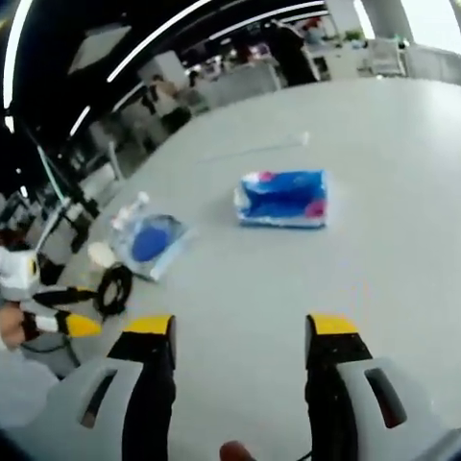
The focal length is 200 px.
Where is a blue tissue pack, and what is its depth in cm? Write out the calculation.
Position in the image: (287, 199)
Opposite edges: (234, 199), (326, 199)
Size in the image = 326 - 234 = 92 px
Real size ~ 13.1 cm
Distance = focal length * real size / size in the image = 200 * 13.1 / 92 = 28.5 cm
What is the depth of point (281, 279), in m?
0.215
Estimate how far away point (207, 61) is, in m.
2.712
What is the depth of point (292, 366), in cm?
14.7
